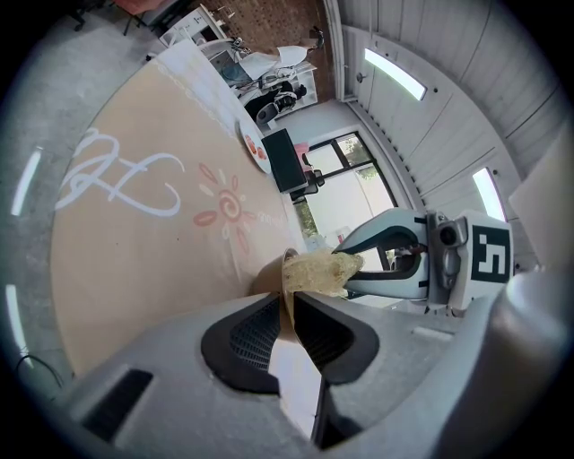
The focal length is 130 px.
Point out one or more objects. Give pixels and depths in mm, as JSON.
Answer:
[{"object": "sponge", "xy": [322, 273], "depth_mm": 108}]

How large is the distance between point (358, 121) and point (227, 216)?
396.1 cm

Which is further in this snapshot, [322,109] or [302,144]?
[322,109]

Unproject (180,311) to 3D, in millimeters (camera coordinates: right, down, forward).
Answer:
(-66, 53, 63)

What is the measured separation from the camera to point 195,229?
0.10 meters

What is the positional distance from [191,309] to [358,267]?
0.481 ft

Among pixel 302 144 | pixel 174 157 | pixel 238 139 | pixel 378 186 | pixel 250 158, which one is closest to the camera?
pixel 174 157

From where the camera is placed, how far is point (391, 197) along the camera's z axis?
8.162 feet

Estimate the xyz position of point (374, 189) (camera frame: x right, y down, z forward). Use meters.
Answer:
(1.905, -0.817, 2.613)

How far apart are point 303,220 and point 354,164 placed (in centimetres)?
178.8

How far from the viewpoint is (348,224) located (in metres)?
2.69

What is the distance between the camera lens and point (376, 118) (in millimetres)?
2246

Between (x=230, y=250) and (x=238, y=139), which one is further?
(x=238, y=139)

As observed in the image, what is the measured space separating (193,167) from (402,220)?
22.2 cm

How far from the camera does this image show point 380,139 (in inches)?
90.42

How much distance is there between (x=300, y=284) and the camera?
110 millimetres

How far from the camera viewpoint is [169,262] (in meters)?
0.07

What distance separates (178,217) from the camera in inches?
3.35
